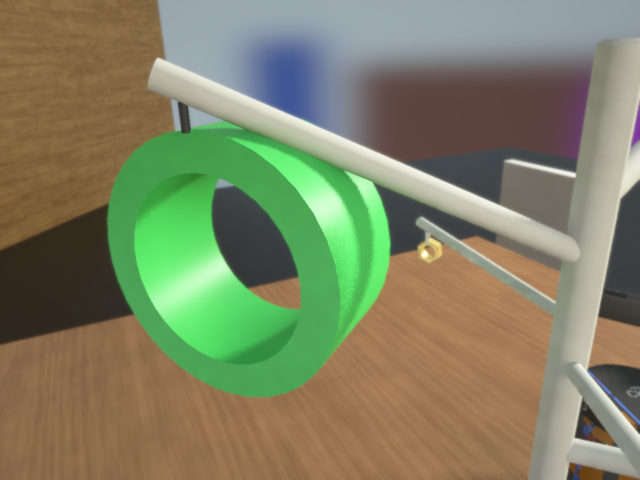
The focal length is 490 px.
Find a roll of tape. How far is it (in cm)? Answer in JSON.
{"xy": [197, 279], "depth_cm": 22.4}
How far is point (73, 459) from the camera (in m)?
0.485
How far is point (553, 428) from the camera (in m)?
0.225
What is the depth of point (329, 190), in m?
0.165
